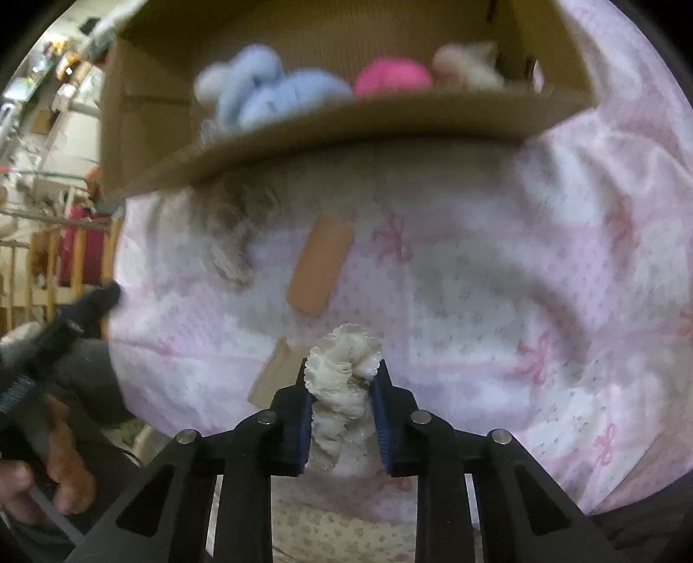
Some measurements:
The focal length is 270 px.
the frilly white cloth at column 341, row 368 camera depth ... 104mm
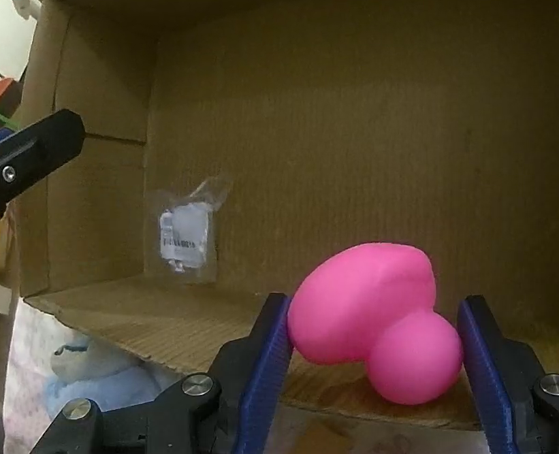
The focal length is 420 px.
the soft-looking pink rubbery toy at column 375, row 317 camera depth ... 99mm
